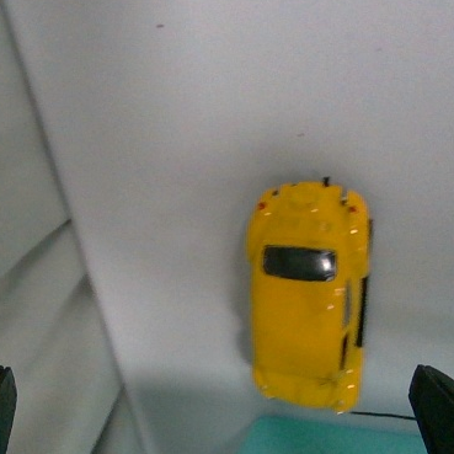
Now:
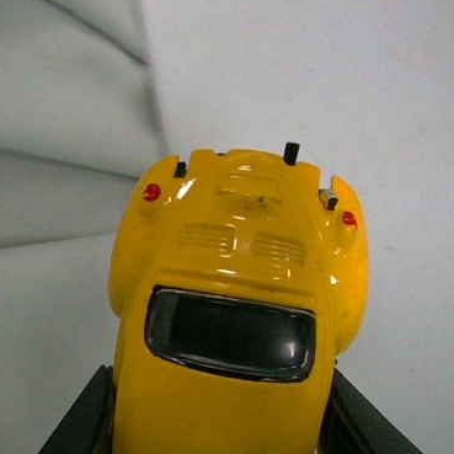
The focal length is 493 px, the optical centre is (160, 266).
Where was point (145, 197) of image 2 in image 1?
moved
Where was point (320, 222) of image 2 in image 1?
moved
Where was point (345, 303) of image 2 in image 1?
moved
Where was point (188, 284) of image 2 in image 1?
moved
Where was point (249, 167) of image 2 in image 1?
moved
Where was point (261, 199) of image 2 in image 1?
moved
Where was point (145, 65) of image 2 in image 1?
out of view
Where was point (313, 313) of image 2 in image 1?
moved
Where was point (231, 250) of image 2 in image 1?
moved
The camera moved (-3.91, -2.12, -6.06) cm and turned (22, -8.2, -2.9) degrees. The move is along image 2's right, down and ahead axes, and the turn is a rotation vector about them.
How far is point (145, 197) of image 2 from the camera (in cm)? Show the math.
Same point in image 1: it moved, so can't triangulate
Depth ≈ 9.4 cm
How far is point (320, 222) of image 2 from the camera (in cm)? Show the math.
Same point in image 1: it moved, so can't triangulate
Depth ≈ 8.9 cm
